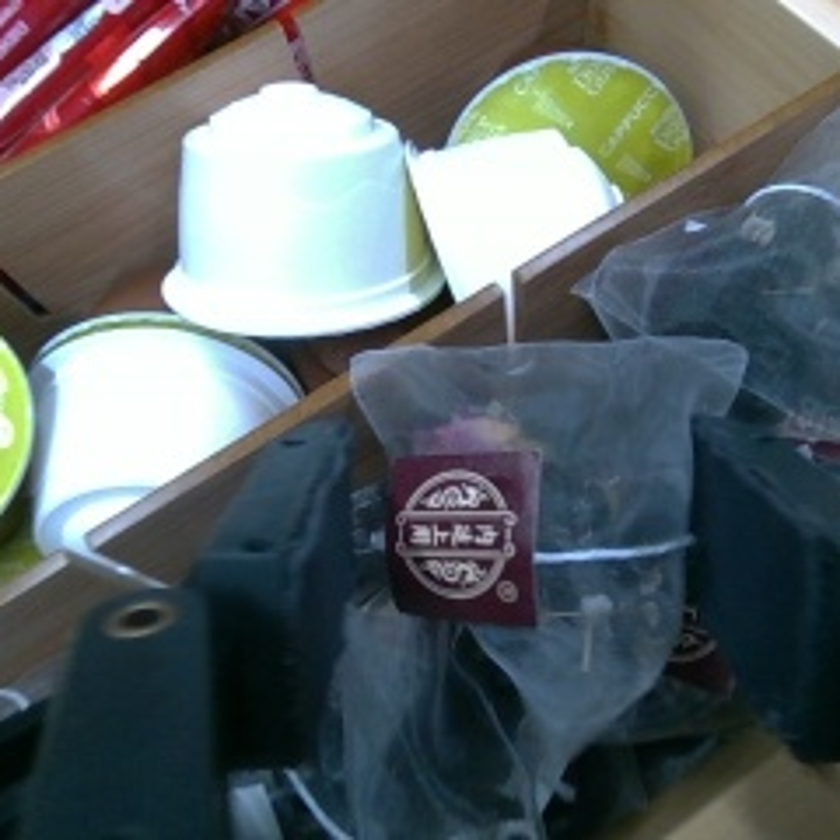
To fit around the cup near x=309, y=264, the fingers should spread 4.2 centimetres.
